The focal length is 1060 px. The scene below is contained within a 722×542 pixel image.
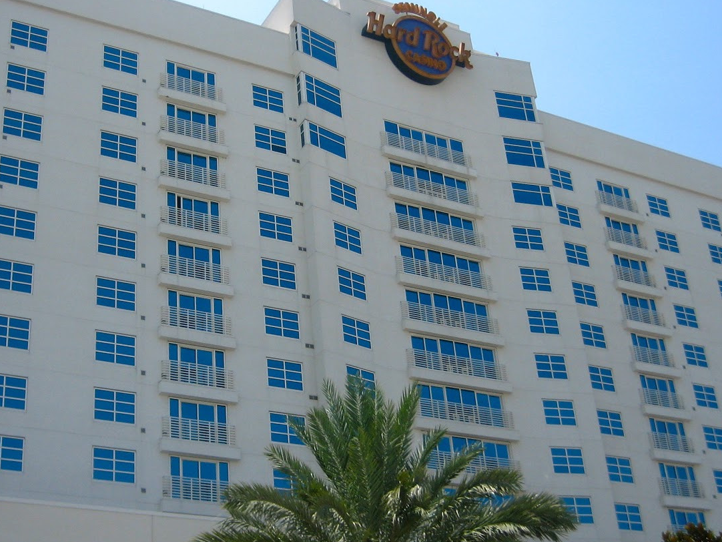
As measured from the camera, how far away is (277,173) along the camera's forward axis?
169 ft

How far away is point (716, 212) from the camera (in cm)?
6910

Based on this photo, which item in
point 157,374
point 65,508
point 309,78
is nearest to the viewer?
point 65,508

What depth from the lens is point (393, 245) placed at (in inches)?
2113

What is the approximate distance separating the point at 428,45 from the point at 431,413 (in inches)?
823

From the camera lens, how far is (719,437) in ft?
199

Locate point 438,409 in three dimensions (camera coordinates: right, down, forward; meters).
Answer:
(3.67, 6.63, 50.93)

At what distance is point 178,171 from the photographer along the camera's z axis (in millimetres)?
48727

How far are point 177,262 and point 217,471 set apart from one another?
31.1ft

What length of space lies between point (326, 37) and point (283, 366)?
61.4 ft

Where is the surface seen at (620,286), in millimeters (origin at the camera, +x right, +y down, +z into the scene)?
(14654, 858, 60952)

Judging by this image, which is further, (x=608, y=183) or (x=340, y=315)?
(x=608, y=183)

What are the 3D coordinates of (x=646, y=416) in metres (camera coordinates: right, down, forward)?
(15.43, 7.89, 58.27)

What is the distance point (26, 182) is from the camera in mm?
44777

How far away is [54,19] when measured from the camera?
160 ft

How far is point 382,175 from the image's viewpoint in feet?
180

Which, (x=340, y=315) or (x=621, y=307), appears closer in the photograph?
(x=340, y=315)

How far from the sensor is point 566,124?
64.3 metres

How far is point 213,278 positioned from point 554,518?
2392cm

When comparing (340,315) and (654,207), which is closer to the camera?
(340,315)

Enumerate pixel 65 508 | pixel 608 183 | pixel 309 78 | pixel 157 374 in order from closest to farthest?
pixel 65 508 < pixel 157 374 < pixel 309 78 < pixel 608 183

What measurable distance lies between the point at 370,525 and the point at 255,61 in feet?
107

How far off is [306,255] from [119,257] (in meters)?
9.29
